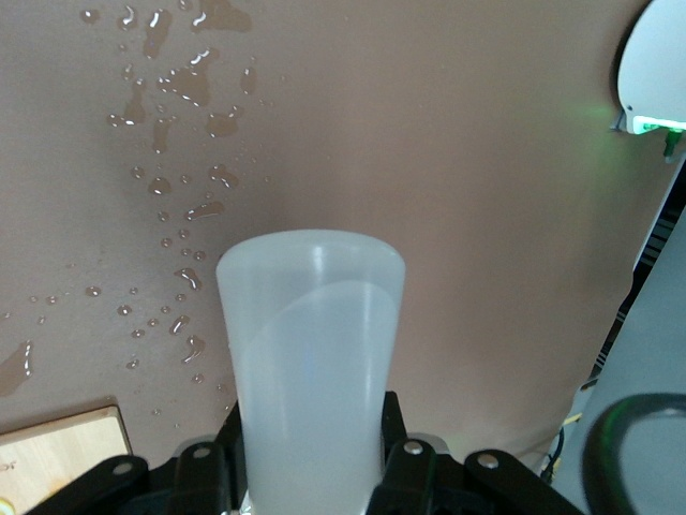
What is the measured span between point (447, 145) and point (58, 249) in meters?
0.370

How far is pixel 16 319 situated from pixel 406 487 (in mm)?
372

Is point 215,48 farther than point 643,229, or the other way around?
point 643,229

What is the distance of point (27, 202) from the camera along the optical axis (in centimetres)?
30.1

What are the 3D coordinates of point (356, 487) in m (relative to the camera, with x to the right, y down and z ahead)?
(0.003, 0.070, 0.127)

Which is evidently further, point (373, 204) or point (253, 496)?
point (373, 204)

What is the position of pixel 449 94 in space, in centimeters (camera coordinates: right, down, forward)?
(10.3, -16.3, 40.9)

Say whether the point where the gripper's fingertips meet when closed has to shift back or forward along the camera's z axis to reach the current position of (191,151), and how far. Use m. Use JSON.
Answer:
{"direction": "forward", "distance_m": 0.169}

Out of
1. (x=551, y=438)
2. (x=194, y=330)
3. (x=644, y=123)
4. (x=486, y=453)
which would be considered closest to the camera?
(x=486, y=453)

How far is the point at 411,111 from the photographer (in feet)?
1.311

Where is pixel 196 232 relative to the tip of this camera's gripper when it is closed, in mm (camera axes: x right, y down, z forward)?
(-121, -84, 202)

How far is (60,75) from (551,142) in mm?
496

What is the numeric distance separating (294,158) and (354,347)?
27.7 cm

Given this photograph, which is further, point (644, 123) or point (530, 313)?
point (530, 313)

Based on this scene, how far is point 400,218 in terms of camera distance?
17.97 inches

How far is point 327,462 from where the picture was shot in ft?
0.402

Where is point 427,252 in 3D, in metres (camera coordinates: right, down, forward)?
(0.098, -0.008, 0.499)

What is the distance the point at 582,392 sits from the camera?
0.896 metres

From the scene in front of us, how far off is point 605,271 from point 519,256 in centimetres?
23.3

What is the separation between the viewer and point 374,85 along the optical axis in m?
0.372

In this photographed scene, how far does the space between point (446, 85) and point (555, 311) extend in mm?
460

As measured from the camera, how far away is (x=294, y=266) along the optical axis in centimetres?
12.3

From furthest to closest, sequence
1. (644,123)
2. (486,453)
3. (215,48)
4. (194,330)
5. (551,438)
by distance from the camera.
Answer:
(551,438)
(644,123)
(194,330)
(215,48)
(486,453)

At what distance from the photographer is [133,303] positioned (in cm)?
37.1

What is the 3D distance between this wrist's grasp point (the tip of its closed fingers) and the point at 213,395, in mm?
340

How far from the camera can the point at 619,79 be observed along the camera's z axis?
47.6cm

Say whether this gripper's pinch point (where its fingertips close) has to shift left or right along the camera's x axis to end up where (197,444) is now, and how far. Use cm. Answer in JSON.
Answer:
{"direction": "left", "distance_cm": 3.1}
